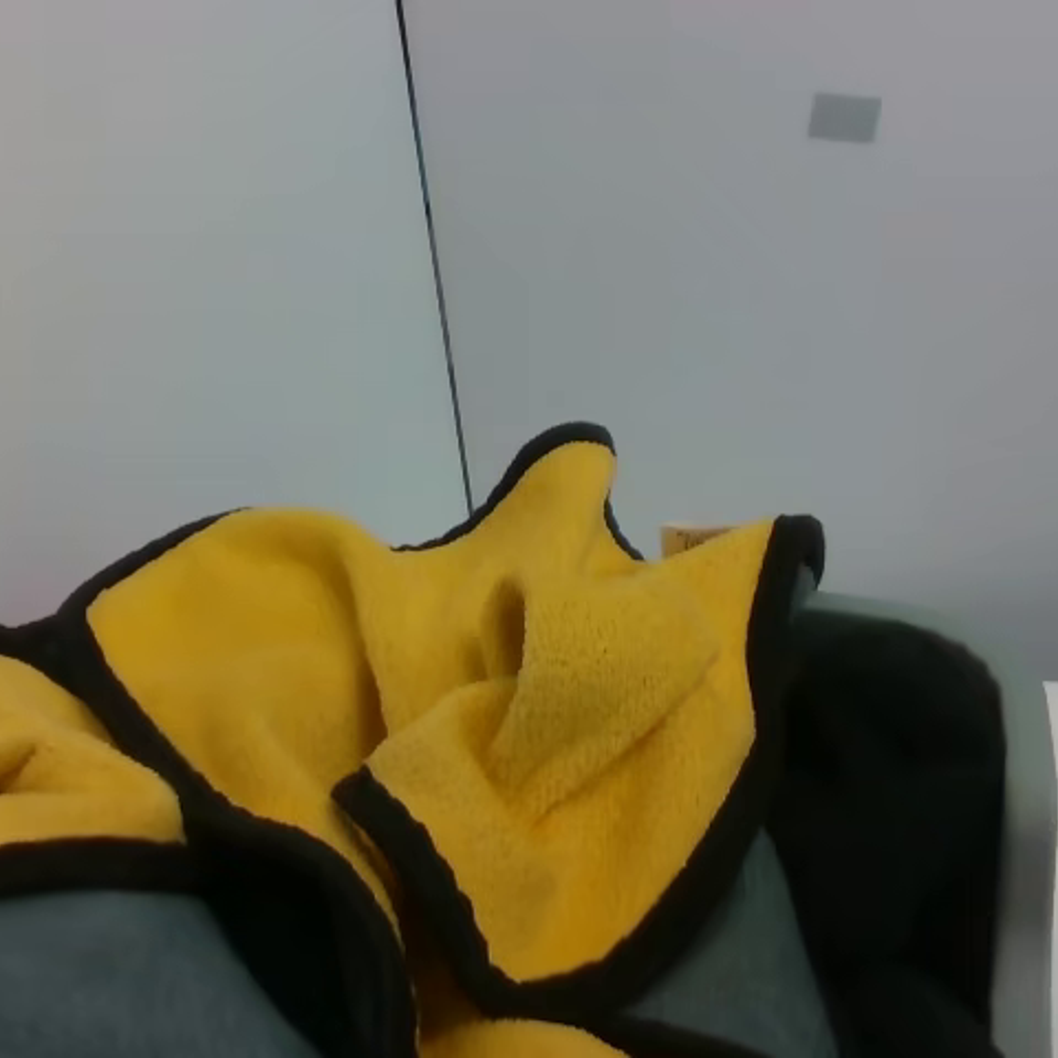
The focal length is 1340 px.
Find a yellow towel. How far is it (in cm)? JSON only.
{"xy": [492, 732], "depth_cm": 28.0}
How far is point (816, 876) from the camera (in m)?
0.269
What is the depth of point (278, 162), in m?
0.521
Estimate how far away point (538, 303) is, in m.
0.648
